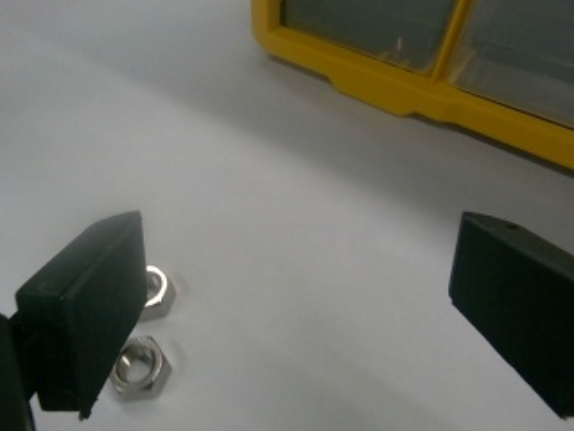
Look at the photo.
- Report the point-to-point distance between the spot at pixel <140, 299> and the spot at pixel <359, 110>. (Unit: centimetres)
- approximately 21.7 cm
- Checking: how far is the spot at pixel <381, 135> from my camera right now? (Unit: centimetres)
- approximately 25.4 cm
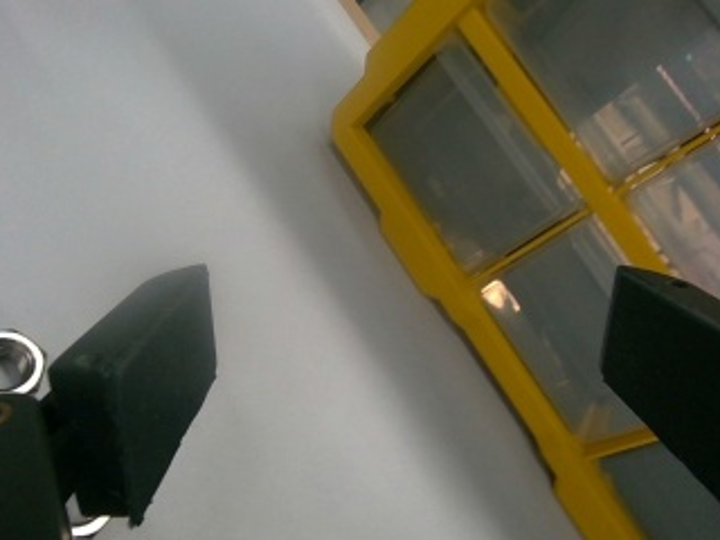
- Report the point-to-point distance between the spot at pixel <5, 219> and the spot at pixel <662, 390>. (Unit: centimetres)
- approximately 19.4 cm
- Checking: how far is the spot at pixel <700, 253> from my camera right now? (Unit: centimetres)
- approximately 23.2 cm
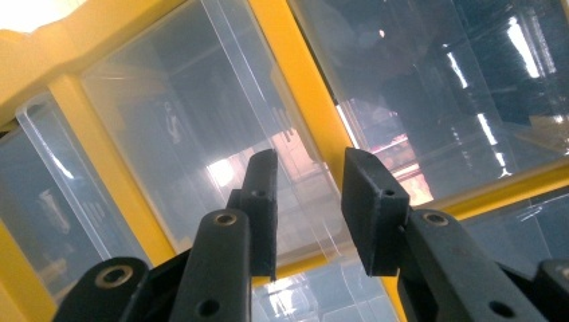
- Report the point-to-point distance between the spot at pixel <138, 189> and the spot at pixel <540, 171>. (Unit: centimetres)
- approximately 13.6 cm
- Checking: how far is the spot at pixel <545, 294> from my camera right now? (Unit: centimetres)
- approximately 5.8 cm
